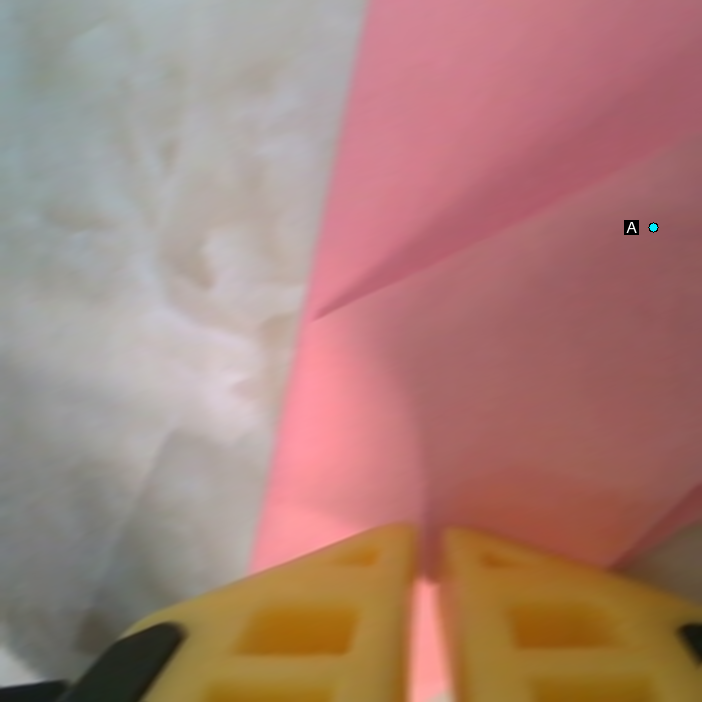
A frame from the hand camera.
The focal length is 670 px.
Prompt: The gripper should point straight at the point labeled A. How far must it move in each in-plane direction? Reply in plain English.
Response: Slide 2 centimetres right and 5 centimetres up.

